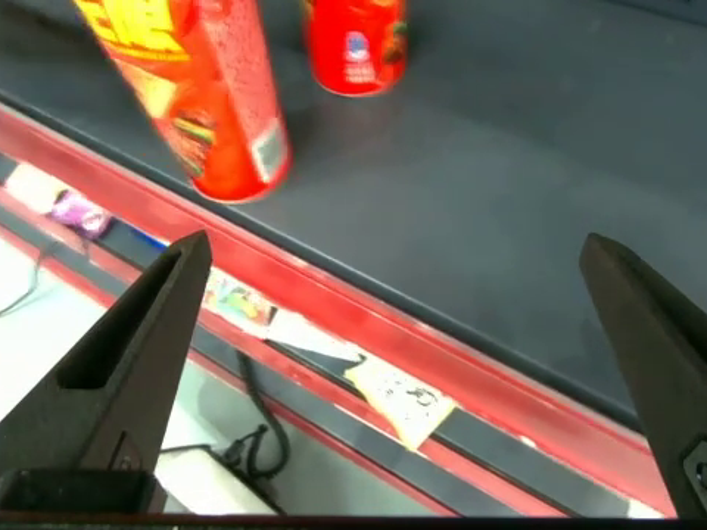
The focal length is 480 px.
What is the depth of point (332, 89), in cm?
32.9
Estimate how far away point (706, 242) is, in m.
0.264
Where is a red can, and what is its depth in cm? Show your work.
Position in the image: (355, 28)
Opposite edges: (308, 47), (405, 47)
Size in pixels = 405 - 308 = 97 px
True size ≈ 6.2 cm
Depth = focal length · true size / size in pixels = 480 · 6.2 / 97 = 30.7 cm
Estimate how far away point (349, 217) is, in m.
0.284
